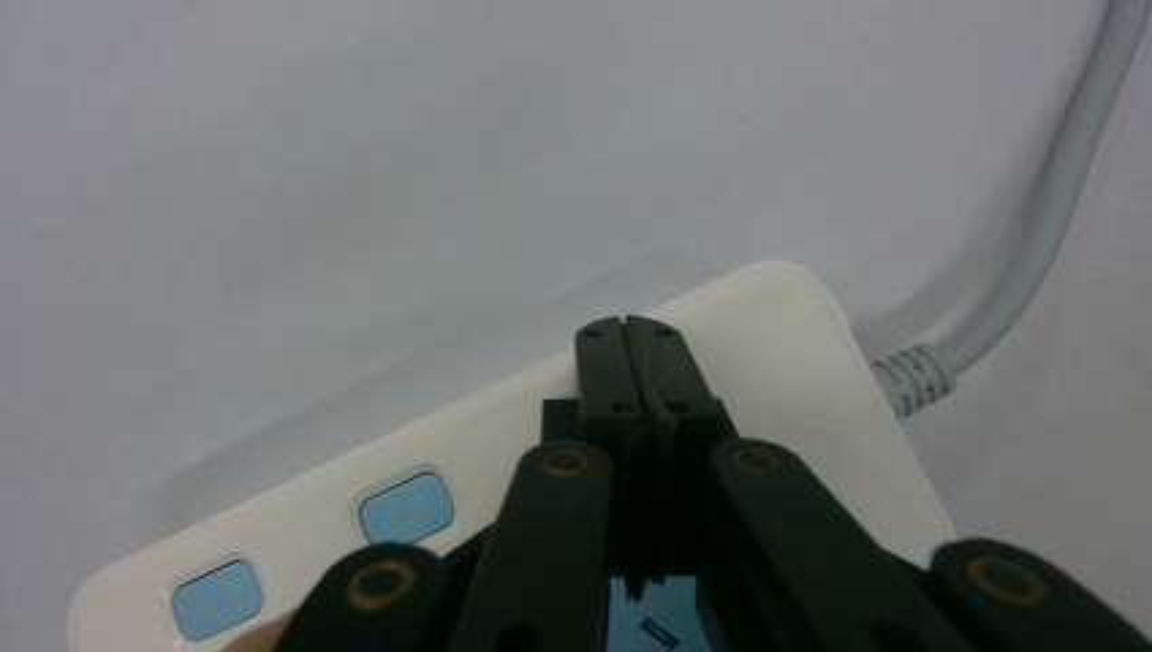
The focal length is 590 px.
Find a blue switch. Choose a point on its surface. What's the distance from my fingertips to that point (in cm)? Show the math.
Where the fingertips would meet: at (626, 365), depth ≈ 11.4 cm
Blue switch: at (406, 512), depth ≈ 11.5 cm
Forward = object depth - fingertip depth = 11.5 - 11.4 = 0.1 cm
Right of the fingertips ≈ -4.3 cm
Down from the fingertips ≈ 2.9 cm
Straight-line distance = sqrt(forward^2 + right^2 + down^2) = sqrt(0.1^2 + (-4.3)^2 + 2.9^2) = 5.2 cm
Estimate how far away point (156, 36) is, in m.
0.164
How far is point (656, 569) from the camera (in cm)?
8.0
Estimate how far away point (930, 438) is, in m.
0.138
